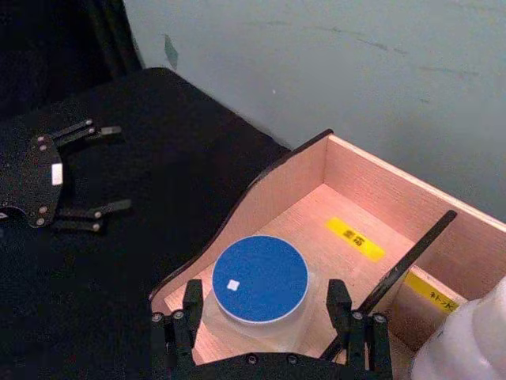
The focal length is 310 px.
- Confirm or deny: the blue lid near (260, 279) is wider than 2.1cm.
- yes
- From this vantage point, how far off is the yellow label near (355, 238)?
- 24.6cm
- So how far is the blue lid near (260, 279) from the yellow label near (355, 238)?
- 11.1cm
